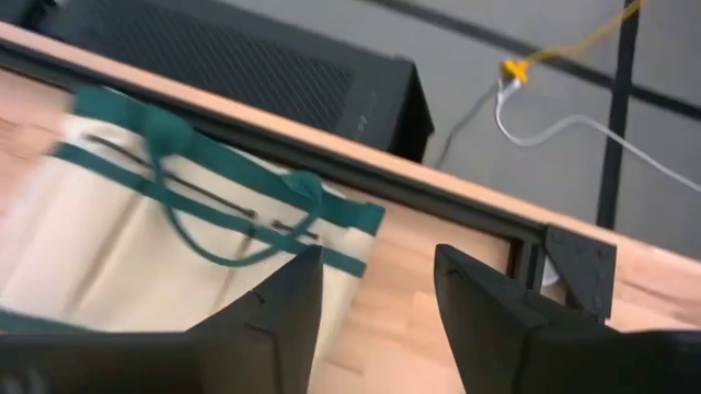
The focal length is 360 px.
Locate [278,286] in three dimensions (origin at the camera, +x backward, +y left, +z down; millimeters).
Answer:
(-77, 15, 19)

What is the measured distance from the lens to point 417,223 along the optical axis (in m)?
0.30

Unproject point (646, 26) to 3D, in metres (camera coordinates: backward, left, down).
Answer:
(-1.503, -1.277, -0.733)

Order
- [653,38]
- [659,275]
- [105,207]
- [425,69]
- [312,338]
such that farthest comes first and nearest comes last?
[653,38] > [425,69] > [659,275] > [105,207] > [312,338]

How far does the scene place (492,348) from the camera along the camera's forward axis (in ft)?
0.24

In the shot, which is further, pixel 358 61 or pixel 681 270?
pixel 358 61

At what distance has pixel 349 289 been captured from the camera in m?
0.22

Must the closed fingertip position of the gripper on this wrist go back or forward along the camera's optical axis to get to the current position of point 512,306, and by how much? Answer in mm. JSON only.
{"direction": "back", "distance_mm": 42}

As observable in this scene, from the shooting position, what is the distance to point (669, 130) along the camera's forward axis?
4.476 feet

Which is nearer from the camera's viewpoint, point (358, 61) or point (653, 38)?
point (358, 61)

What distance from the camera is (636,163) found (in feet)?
4.29

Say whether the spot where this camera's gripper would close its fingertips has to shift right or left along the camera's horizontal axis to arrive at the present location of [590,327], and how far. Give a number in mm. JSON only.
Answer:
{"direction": "right", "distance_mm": 31}

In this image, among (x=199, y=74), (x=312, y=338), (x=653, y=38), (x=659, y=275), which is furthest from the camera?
(x=653, y=38)

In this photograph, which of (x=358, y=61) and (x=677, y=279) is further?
(x=358, y=61)

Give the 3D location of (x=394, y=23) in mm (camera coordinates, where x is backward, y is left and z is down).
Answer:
(-1376, -186, -681)

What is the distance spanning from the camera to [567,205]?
1.23 m

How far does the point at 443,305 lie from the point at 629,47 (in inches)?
74.55

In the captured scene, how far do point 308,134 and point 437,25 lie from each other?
4.310ft

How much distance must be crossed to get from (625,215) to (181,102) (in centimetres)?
147.8

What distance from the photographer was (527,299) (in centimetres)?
7.1

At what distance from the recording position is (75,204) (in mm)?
214

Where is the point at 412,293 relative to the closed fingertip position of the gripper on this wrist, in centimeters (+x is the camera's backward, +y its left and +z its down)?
(-17.0, -4.1, 5.6)

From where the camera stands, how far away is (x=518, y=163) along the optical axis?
49.58 inches

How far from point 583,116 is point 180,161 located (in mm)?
1516

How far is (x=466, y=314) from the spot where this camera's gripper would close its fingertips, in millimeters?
32

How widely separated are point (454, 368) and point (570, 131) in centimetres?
134.3

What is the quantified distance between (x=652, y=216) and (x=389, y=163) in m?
1.42
